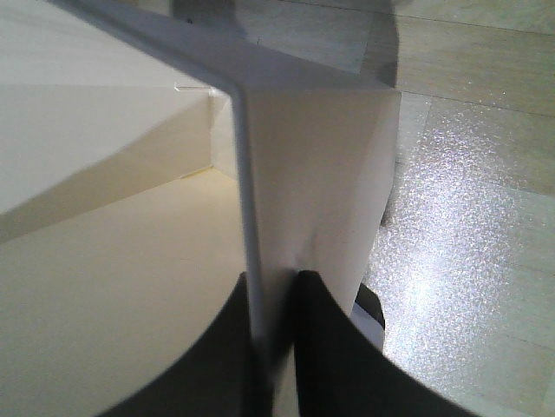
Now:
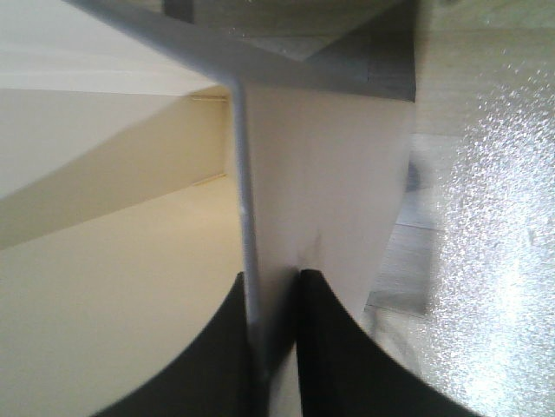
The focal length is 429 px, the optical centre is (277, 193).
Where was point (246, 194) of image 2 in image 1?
moved
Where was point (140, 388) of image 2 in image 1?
on the gripper
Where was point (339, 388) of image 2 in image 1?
on the gripper
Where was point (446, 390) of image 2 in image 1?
[391, 293]
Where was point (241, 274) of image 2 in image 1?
on the gripper
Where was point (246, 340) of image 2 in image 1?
on the gripper
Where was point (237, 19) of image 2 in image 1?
out of view
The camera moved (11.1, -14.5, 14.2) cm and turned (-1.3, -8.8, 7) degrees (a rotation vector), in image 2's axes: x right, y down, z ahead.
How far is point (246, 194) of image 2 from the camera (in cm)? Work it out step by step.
Match in image 1: it moved, so can't triangulate
Depth ≈ 8.2 cm
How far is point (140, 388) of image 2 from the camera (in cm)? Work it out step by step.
Match in image 1: it moves with the camera, so can't triangulate
Depth ≈ 6.4 cm
